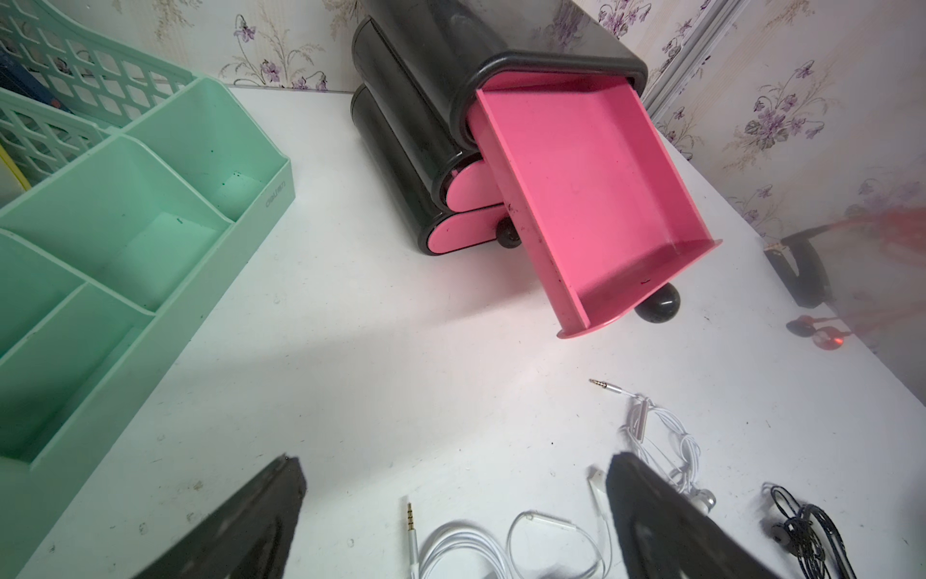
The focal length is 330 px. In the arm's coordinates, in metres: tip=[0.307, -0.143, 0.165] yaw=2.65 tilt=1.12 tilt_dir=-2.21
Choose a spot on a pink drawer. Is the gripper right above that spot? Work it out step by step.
Pink drawer: at (591, 199)
Where the gripper would land: (390, 507)
Gap right in the image ~ 0.121 m
Gap up in the image ~ 0.187 m
Image right, in the arm's axes = (cos(yaw), sin(yaw)) = (cos(2.65), sin(2.65)) = (-0.882, 0.472)
Image up, in the arm's axes = (-sin(yaw), cos(yaw)) = (-0.472, -0.882)
Move = gap right * image right + gap up * image up = 0.121 * (-0.882, 0.472) + 0.187 * (-0.472, -0.882) = (-0.195, -0.108) m
New position = tip + move = (0.307, -0.143) + (-0.195, -0.108) = (0.112, -0.251) m
Distance to move = sqrt((-0.195)**2 + (-0.108)**2) = 0.223 m
Lined up (within 0.02 m)? 0.223 >= 0.02, so no
